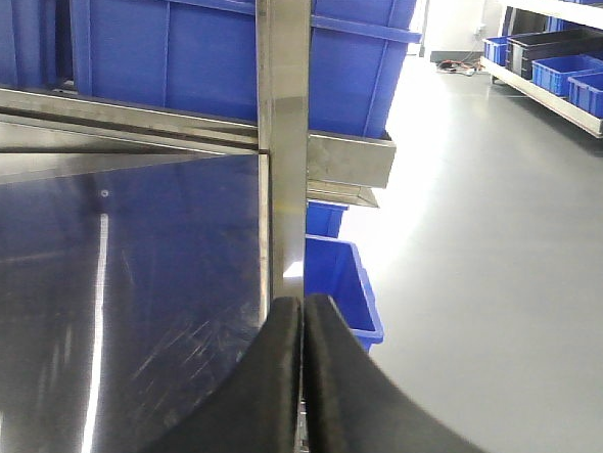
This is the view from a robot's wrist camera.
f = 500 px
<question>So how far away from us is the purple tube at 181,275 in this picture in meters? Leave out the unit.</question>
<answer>Not in view</answer>
<question>Please identify which of the point at 33,450 and the point at 586,247 is nearest the camera.</question>
<answer>point at 33,450</answer>
<question>I need to know which of the small blue bin at 341,283 and the point at 94,130 is farther from the camera.</question>
<answer>small blue bin at 341,283</answer>
